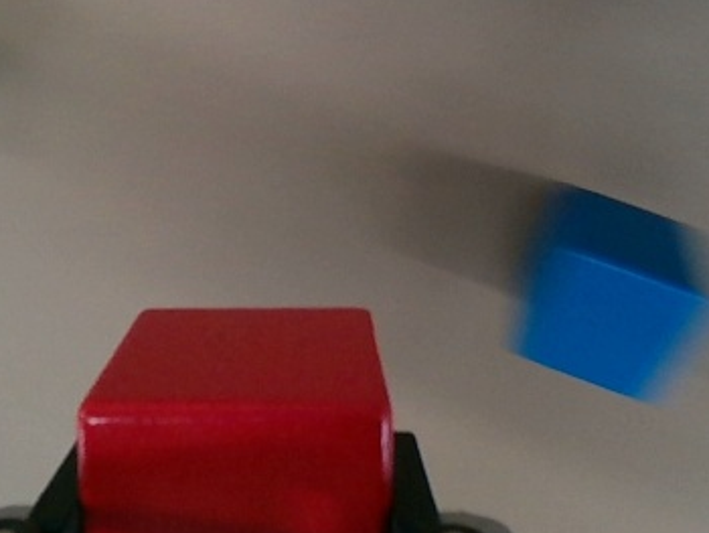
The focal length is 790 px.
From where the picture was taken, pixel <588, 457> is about 369 mm away.
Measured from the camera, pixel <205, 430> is 127 mm away.
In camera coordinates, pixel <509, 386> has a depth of 359 mm.
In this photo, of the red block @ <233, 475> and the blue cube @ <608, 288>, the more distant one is the blue cube.
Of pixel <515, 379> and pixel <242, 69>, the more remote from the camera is pixel <515, 379>.
